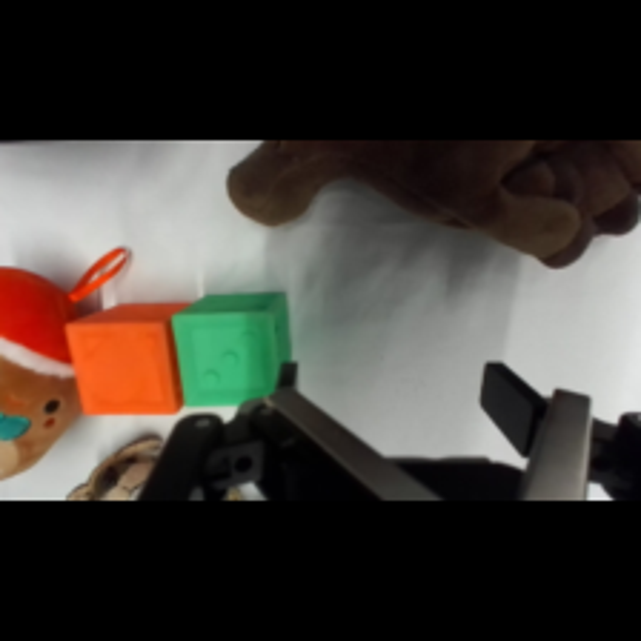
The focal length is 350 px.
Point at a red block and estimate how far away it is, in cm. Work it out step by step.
Position in the image: (124, 361)
Edges: (72, 359), (175, 359)
Size in pixels = 175 - 72 = 103 px
Real size ≈ 5.5 cm
Distance from the camera = focal length × real size / size in pixels = 350 × 5.5 / 103 = 18.7 cm
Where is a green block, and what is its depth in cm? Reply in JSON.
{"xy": [233, 347], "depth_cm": 18.6}
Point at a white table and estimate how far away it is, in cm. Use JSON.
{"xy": [402, 301], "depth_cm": 22.5}
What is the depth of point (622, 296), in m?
0.222
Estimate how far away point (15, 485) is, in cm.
26.7
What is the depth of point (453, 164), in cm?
15.5
